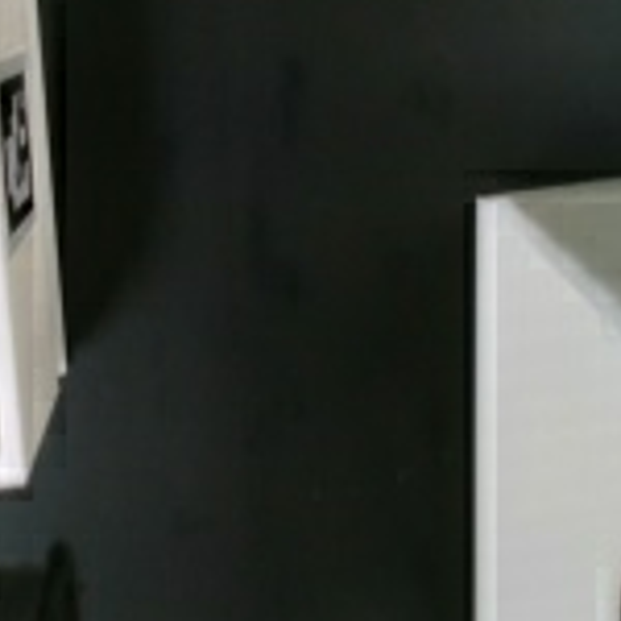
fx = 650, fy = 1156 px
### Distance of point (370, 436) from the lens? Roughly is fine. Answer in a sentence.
The depth is 21 cm.

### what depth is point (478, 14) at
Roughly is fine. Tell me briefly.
19 cm.

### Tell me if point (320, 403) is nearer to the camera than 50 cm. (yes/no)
Yes

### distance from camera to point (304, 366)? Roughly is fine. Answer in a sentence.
It's 20 cm away.

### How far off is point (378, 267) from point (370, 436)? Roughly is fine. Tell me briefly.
~3 cm

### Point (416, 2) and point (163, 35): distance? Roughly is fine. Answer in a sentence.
It's about 7 cm.

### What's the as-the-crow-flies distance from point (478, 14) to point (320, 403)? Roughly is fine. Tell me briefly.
About 8 cm apart.

